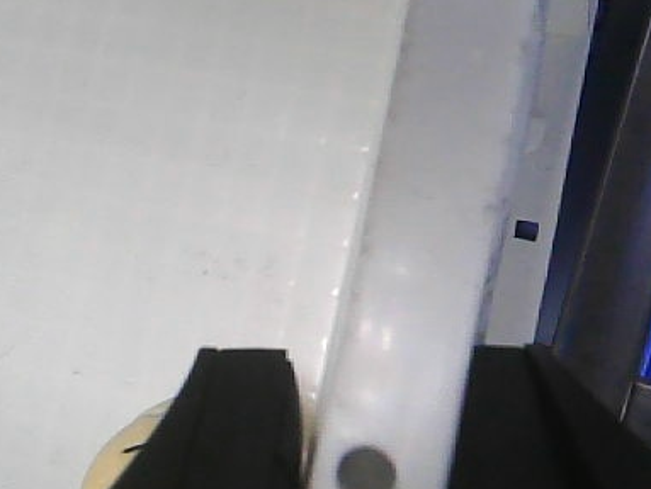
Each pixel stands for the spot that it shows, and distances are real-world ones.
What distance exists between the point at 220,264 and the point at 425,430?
26.4 centimetres

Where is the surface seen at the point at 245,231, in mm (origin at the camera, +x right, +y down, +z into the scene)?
(-32, -5, 339)

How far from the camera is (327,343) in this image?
1.066ft

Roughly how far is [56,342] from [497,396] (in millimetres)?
294

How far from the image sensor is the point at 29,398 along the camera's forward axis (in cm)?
36.3

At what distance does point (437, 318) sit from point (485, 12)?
3.4cm

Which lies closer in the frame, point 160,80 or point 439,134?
point 439,134

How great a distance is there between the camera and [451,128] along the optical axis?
0.089 metres

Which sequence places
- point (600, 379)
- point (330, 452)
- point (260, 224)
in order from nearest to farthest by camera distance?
point (330, 452), point (260, 224), point (600, 379)

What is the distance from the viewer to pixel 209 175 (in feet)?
1.127

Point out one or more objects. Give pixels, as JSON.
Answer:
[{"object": "pale yellowish toy", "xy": [106, 469]}]

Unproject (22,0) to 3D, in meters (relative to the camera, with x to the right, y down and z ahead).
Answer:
(-0.132, -0.107, 0.367)

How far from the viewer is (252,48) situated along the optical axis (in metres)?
0.337

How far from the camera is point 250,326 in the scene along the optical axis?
338mm

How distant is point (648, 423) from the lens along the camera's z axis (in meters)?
0.412

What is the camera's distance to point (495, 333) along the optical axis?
0.291 metres

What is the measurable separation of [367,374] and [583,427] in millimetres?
25

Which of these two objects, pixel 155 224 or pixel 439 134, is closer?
pixel 439 134
